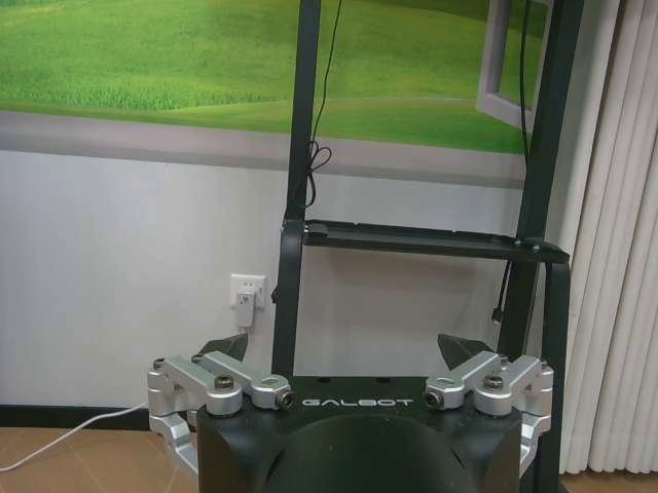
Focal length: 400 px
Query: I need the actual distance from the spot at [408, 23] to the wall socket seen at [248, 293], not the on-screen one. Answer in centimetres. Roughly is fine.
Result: around 73 cm
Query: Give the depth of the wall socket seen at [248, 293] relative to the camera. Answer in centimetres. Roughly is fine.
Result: around 97 cm
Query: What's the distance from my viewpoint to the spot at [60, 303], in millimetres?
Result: around 973 mm
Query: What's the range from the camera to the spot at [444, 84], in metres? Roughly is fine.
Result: around 0.94 m
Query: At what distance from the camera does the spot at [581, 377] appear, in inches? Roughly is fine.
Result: around 37 in
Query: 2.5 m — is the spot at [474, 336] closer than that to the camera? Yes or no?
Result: yes
